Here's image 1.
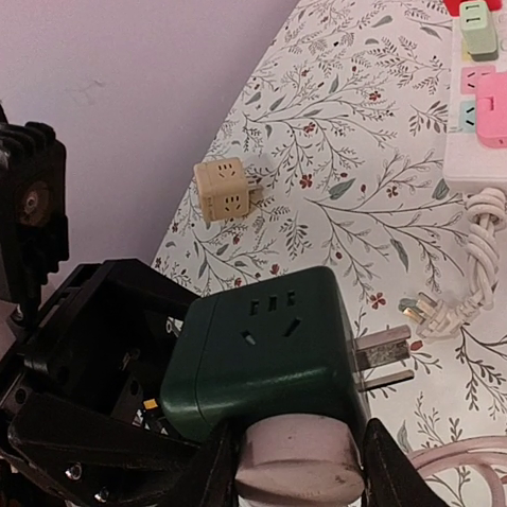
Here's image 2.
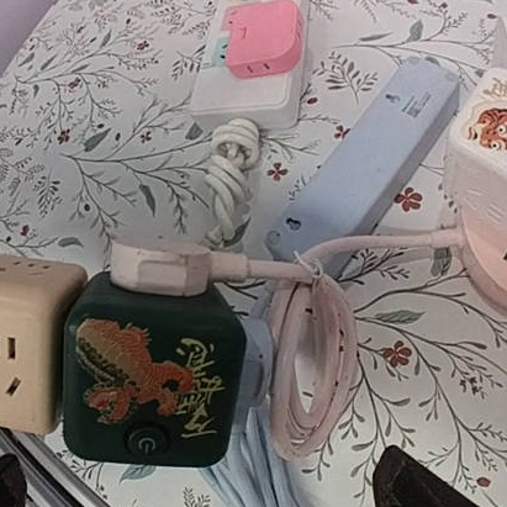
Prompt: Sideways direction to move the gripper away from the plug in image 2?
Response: right

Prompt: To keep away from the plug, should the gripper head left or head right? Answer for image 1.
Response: left

